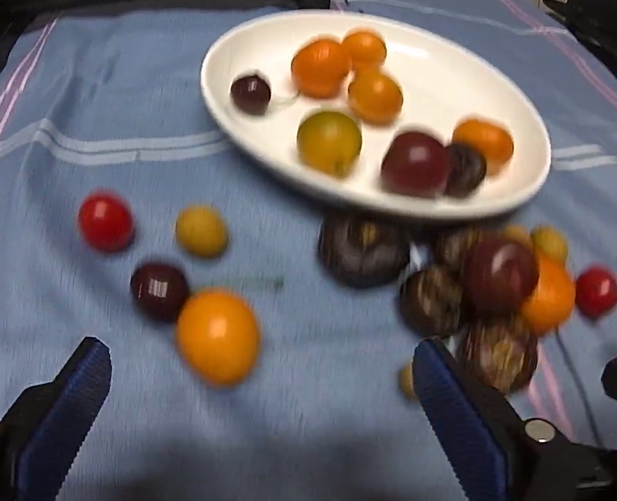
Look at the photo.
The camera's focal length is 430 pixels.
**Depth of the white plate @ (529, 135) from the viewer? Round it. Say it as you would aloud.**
eleven inches

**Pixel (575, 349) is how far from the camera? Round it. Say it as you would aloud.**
eight inches

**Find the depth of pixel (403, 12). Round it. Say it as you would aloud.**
eighteen inches

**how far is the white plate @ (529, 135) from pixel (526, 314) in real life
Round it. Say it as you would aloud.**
six inches

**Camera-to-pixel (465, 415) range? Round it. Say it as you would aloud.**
three inches

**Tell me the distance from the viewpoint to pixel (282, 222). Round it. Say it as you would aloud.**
nine inches

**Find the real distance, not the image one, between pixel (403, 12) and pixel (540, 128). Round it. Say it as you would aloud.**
eleven inches

